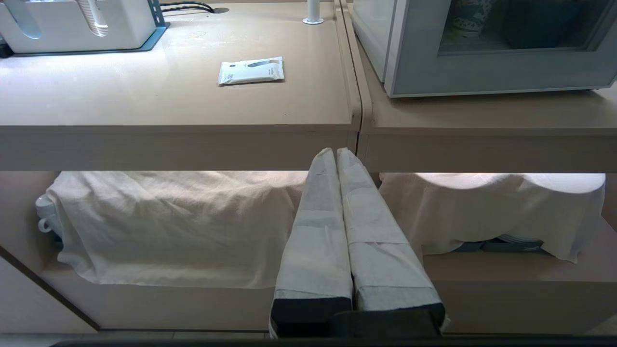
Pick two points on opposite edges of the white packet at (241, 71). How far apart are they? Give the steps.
Physical span ~ 12.3 cm
Edge pixels: (219, 74), (282, 68)
Span in pixels = sqrt((282 - 219)**2 + (74 - 68)**2) = 63 px
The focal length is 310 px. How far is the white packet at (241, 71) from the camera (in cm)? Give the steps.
Depth = focal length * physical span / span in pixels = 310 * 12.3 / 63 = 60.5 cm
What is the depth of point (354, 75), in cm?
54.6
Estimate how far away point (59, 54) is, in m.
0.709
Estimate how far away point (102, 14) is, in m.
0.664
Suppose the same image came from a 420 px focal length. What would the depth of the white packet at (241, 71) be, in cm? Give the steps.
Depth = focal length * physical span / span in pixels = 420 * 12.3 / 63 = 82.0 cm
